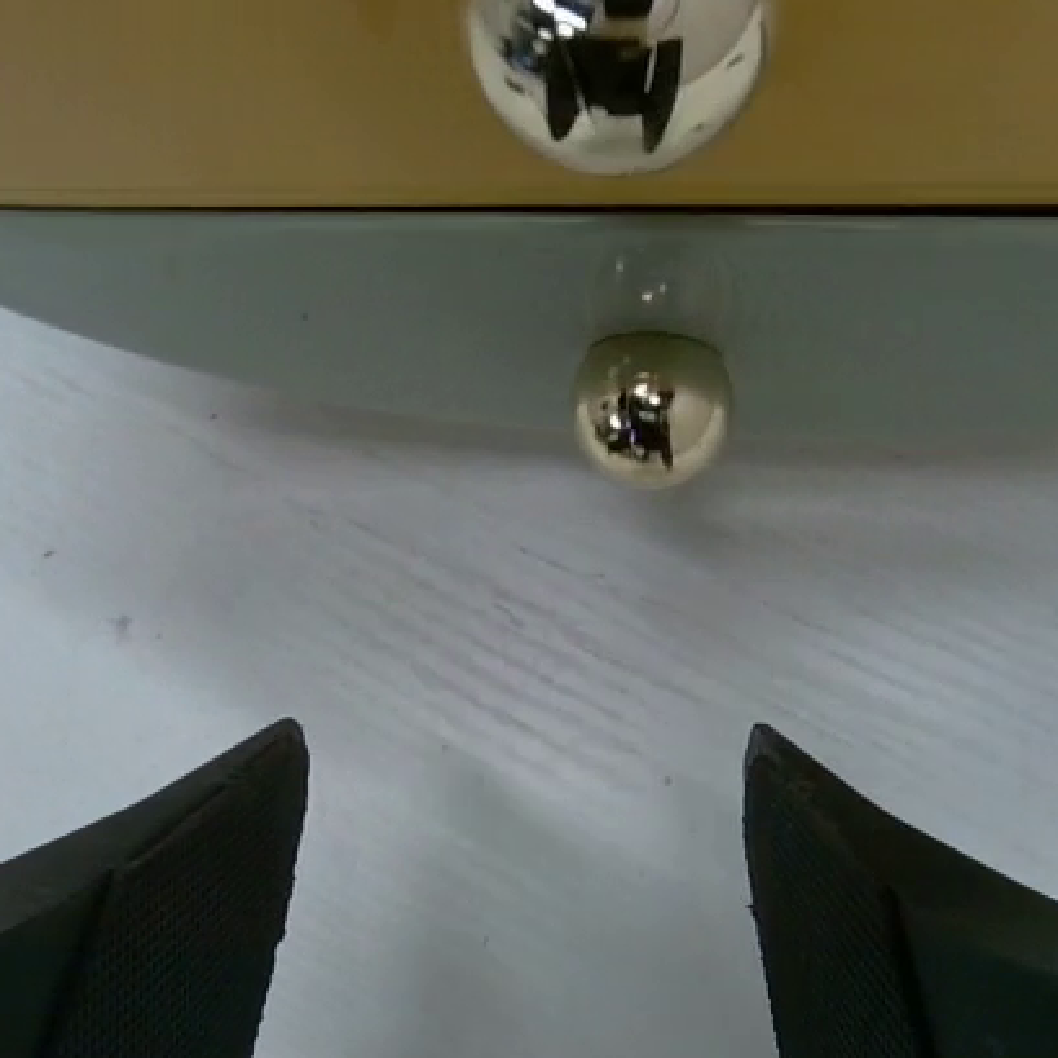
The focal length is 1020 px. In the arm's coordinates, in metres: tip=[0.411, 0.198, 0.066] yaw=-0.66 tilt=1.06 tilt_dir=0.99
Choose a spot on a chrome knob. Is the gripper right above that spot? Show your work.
Chrome knob: pixel (611, 65)
Spot straight below the gripper: (567, 763)
Offset right in the image ~ 0.022 m
Offset up in the image ~ 0.039 m
Image right, in the arm's axes = (cos(yaw), sin(yaw)) = (cos(-0.66), sin(-0.66)) = (0.790, -0.613)
Image up, in the arm's axes = (-sin(yaw), cos(yaw)) = (0.613, 0.790)
Move = offset right * image right + offset up * image up = 0.022 * (0.790, -0.613) + 0.039 * (0.613, 0.790) = (0.041, 0.017) m
New position = tip + move = (0.411, 0.198) + (0.041, 0.017) = (0.452, 0.215) m
Length of the move = sqrt(0.041**2 + 0.017**2) = 0.044 m
Lined up (within 0.02 m)? 0.044 >= 0.02, so no
